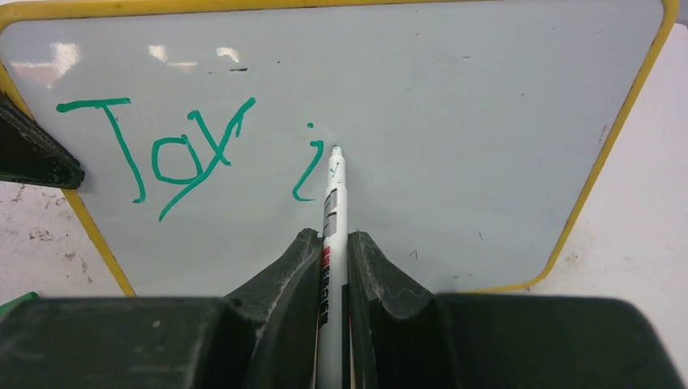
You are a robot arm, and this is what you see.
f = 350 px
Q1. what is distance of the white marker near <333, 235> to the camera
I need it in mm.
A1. approximately 133 mm

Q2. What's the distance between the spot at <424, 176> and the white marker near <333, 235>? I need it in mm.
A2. approximately 83 mm

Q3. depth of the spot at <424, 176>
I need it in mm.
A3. approximately 195 mm

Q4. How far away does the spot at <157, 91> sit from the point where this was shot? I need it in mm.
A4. approximately 152 mm

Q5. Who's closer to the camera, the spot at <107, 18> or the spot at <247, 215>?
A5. the spot at <107, 18>

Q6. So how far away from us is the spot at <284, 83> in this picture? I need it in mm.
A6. approximately 157 mm

